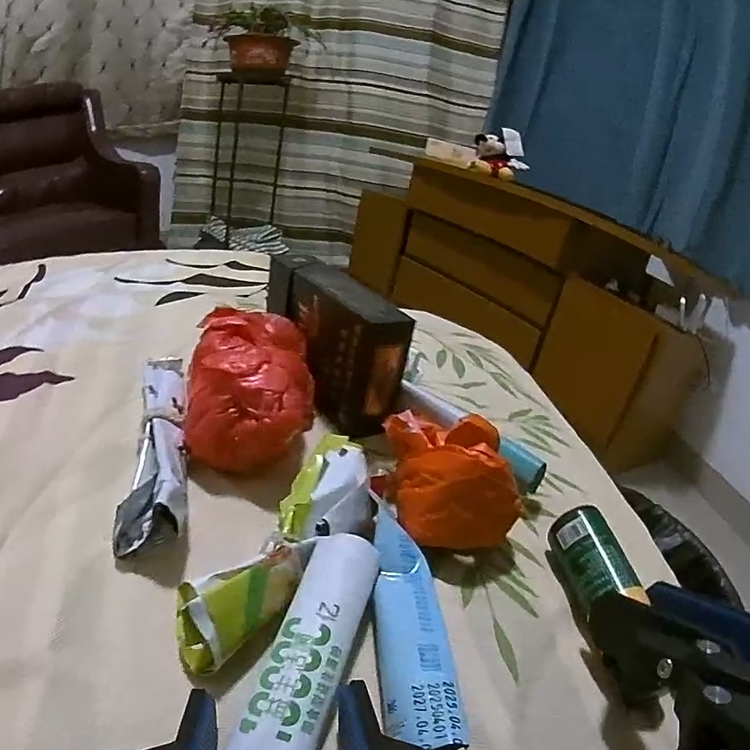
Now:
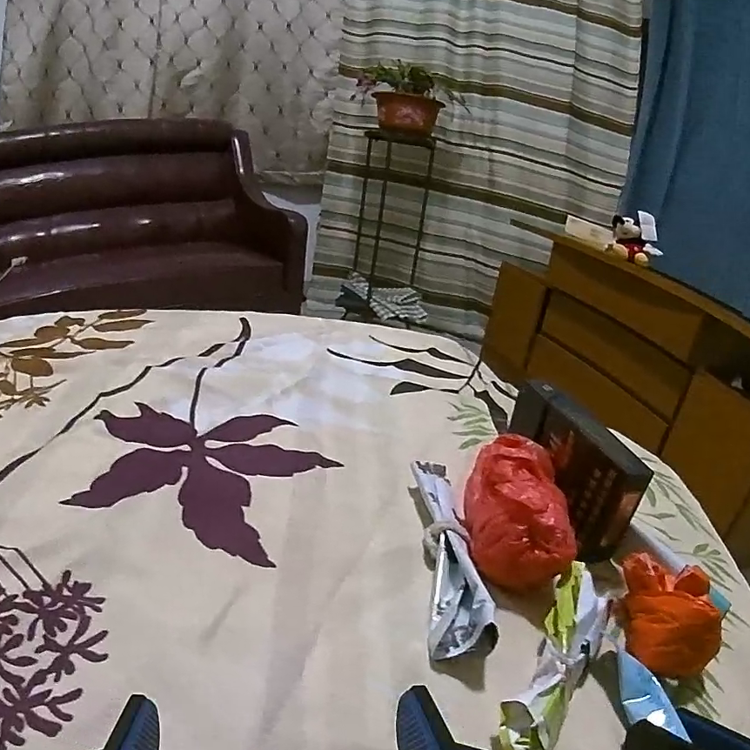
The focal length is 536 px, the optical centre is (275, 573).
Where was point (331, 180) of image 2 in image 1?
[185, 128]
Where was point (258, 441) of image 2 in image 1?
out of view
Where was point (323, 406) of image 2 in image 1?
[75, 327]
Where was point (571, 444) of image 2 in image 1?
[317, 309]
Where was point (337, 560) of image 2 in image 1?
[38, 471]
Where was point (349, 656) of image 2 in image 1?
[26, 565]
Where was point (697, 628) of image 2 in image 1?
[471, 484]
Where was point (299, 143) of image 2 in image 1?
[152, 95]
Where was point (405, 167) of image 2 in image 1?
[258, 107]
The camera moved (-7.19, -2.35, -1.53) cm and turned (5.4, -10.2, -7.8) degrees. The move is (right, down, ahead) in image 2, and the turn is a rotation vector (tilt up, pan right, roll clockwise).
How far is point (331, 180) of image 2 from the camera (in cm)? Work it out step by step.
In image 1: (185, 128)
Lens distortion: too large to triangulate
Depth ~ 202.3 cm
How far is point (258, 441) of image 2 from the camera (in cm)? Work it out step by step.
In image 1: out of view, so can't triangulate
Depth ~ 26.5 cm
